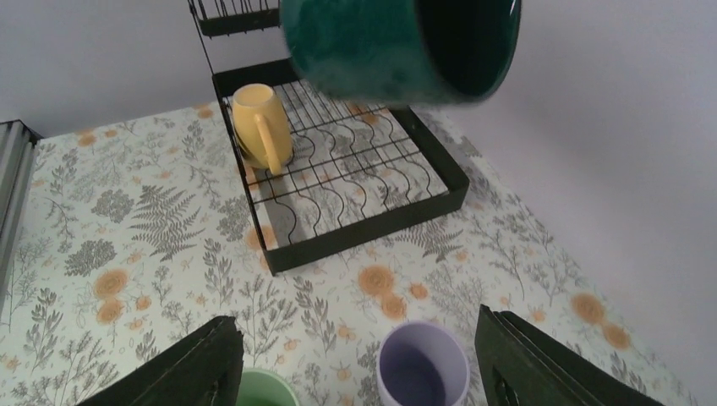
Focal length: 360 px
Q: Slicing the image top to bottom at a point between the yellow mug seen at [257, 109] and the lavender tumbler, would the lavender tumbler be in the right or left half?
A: right
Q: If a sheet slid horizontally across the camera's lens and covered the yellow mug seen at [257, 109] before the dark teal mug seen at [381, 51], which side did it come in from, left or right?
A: left
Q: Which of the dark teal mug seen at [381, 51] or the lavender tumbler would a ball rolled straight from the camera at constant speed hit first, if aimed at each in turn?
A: the dark teal mug
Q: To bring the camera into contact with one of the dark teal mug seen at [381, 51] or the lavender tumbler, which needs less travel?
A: the dark teal mug
